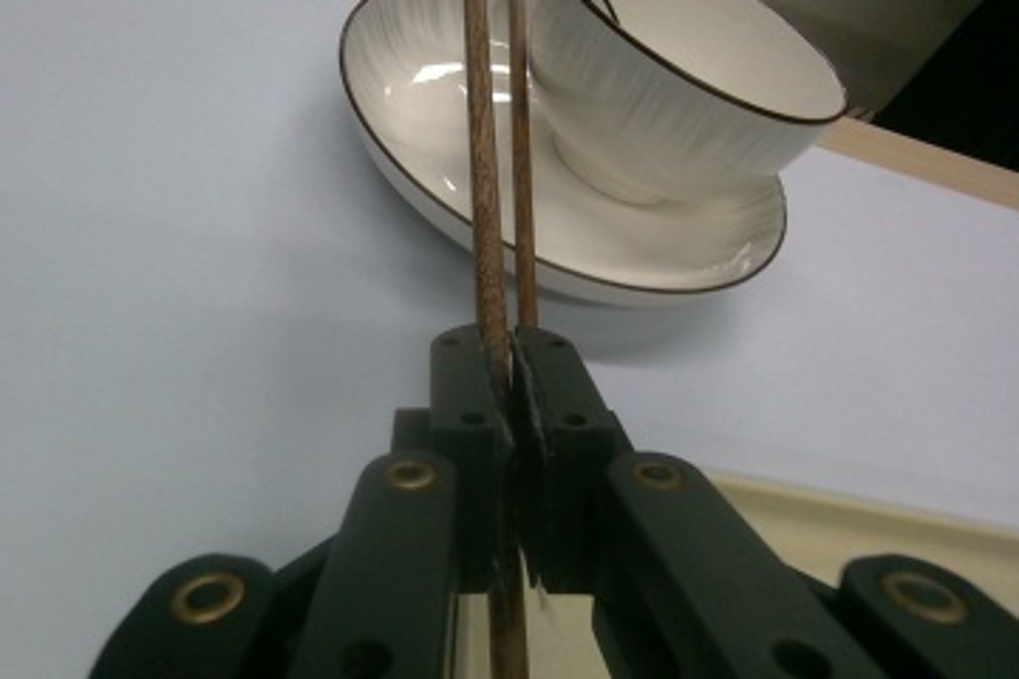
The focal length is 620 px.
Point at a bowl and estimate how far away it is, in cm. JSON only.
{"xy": [692, 91], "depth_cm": 18.0}
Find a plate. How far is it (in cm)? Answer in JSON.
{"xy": [626, 256], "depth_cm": 23.0}
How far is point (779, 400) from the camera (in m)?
0.221
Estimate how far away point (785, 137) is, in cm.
19.1
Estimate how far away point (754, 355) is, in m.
0.231
